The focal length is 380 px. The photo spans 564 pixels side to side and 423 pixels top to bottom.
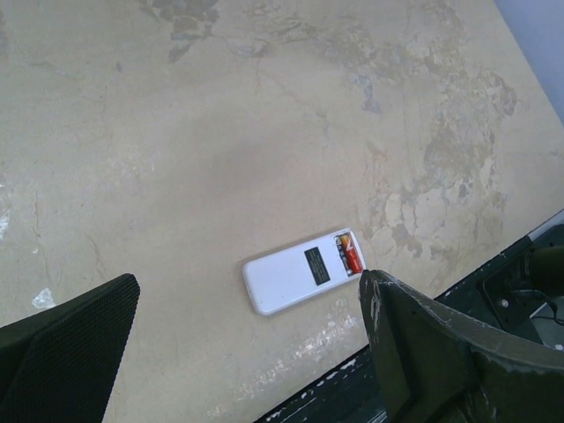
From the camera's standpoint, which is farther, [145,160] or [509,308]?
[509,308]

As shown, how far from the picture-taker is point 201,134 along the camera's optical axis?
39.5cm

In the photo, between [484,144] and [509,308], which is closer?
[509,308]

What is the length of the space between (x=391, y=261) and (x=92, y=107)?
357 millimetres

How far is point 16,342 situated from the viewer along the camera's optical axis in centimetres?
7.8

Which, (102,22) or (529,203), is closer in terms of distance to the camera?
(102,22)

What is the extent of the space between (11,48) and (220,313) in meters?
0.316

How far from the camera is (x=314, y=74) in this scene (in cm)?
46.8

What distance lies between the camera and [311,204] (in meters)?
0.421

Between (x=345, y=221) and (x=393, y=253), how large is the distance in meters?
0.071

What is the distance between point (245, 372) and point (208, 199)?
0.557 feet

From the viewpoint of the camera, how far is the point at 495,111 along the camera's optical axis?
57.8 cm

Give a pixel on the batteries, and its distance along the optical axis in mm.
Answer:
(349,256), 408 mm

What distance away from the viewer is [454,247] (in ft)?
1.581

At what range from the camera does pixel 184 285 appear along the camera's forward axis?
0.351 meters

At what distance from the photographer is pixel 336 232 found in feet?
1.339

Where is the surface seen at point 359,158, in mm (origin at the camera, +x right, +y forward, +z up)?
(94, 461, 65)

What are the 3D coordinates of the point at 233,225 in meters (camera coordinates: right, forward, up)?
(-0.049, 0.383, -0.014)
